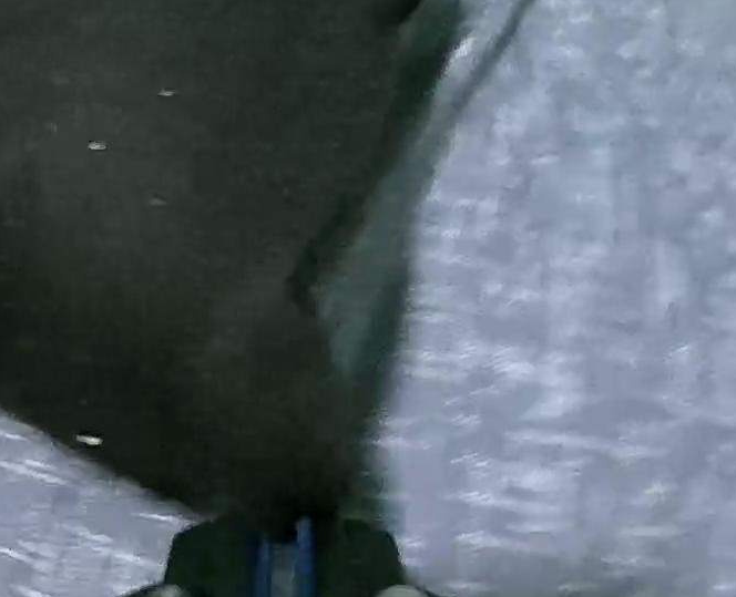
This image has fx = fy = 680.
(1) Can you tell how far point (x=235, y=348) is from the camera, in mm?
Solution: approximately 117 millimeters
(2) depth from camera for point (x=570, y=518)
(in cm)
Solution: approximately 14.6 centimeters
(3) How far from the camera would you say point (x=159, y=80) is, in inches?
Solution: approximately 5.2 inches
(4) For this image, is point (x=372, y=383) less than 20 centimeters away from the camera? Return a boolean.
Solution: true
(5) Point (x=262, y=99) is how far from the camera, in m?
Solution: approximately 0.137 meters
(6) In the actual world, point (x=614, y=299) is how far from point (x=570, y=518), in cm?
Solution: approximately 6.2 centimeters
